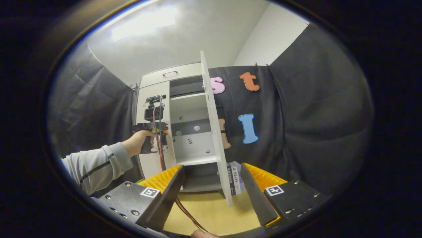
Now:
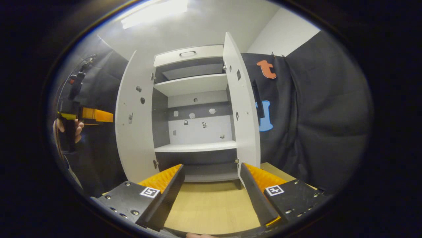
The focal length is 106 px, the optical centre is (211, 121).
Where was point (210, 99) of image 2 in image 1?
[194, 117]
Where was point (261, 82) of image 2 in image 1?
[244, 96]
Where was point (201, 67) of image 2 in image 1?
[184, 87]
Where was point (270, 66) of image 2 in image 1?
[253, 77]
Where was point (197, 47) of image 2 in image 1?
[179, 67]
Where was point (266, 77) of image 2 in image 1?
[249, 90]
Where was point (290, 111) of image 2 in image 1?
[276, 121]
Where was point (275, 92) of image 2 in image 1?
[259, 104]
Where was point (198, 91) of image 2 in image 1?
[183, 109]
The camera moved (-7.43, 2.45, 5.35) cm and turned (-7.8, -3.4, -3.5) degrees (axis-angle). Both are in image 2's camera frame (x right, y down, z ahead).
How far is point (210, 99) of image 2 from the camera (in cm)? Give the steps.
Match in image 1: (194, 117)
Lens distortion: small
Corrected for the turn = (194, 117) rotated by (7.8, 3.4, 3.5) degrees = (201, 102)
Parallax in x = 201 - 210 = -9 px, too small to triangulate
Depth ≈ 82.8 cm
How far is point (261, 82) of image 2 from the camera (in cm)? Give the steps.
Match in image 1: (244, 96)
Lens distortion: too large to triangulate
Depth ≈ 87.5 cm
